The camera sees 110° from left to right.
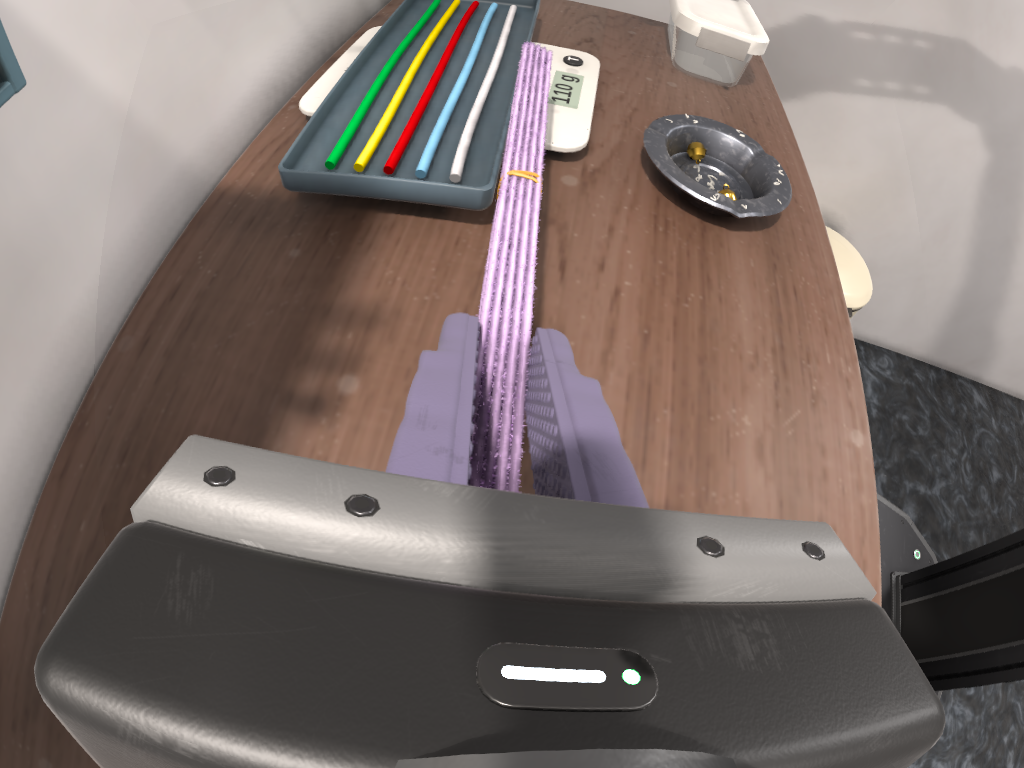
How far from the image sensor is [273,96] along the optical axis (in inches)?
13.81

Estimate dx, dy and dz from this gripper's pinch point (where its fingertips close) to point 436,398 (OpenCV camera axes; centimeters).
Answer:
(-1.3, 1.4, -6.6)

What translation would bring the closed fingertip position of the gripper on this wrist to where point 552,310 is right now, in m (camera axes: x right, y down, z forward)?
(0.026, -0.029, 0.099)

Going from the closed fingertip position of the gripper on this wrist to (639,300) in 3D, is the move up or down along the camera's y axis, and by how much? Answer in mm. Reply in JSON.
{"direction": "up", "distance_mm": 37}

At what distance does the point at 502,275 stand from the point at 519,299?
12 mm

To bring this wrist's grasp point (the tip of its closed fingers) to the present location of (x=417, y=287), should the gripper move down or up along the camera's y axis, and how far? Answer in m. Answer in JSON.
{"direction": "up", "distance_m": 0.042}

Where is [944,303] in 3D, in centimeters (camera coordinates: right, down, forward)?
(123.4, -23.0, 115.4)

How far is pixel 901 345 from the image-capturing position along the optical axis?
1348 mm

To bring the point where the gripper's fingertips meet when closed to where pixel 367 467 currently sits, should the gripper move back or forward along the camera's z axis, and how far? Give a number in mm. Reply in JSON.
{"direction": "forward", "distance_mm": 46}

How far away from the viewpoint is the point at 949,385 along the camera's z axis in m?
1.348

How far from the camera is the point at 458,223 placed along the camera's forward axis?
31.1cm

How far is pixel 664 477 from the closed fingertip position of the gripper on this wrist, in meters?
0.111

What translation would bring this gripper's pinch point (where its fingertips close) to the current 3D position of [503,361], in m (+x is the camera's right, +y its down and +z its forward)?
(0.001, 0.003, -0.007)

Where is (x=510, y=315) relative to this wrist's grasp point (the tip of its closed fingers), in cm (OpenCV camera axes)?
(0.3, -1.4, 0.4)

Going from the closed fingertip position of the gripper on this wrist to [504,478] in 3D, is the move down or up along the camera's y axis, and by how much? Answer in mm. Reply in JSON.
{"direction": "down", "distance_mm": 39}

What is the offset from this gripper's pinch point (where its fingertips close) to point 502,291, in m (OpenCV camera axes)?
(0.000, -0.023, 0.007)

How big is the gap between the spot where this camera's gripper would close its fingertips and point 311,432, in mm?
109

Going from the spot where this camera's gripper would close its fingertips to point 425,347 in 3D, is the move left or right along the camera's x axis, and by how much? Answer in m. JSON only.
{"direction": "left", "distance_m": 0.040}

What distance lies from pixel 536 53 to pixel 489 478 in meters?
0.277
